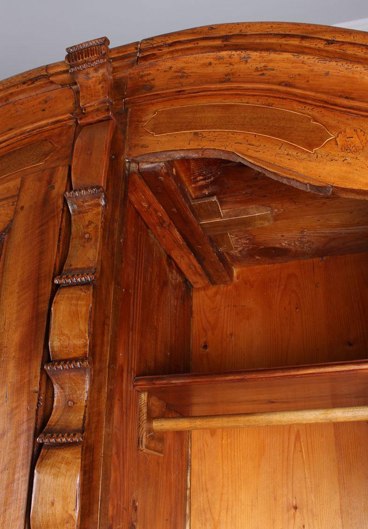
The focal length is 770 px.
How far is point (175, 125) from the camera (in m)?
1.470
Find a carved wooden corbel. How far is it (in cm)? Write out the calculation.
Pixel: (75, 296)
Edge pixels: (56, 526), (101, 41)
Apparent size = sqrt((101 - 56)^2 + (526 - 41)^2) = 487 px
Physical size ≈ 84.7 cm
Distance from the camera = focal length * physical size / apparent size = 770 * 84.7 / 487 = 133.9 cm
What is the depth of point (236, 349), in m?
1.911
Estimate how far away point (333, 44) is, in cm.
138.6
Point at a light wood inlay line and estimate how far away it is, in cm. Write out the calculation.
Pixel: (241, 122)
Edge pixels: (151, 115), (334, 136)
Apparent size = sqrt((334 - 151)^2 + (136 - 115)^2) = 184 px
Physical size ≈ 34.1 cm
Distance from the camera = focal length * physical size / apparent size = 770 * 34.1 / 184 = 142.7 cm
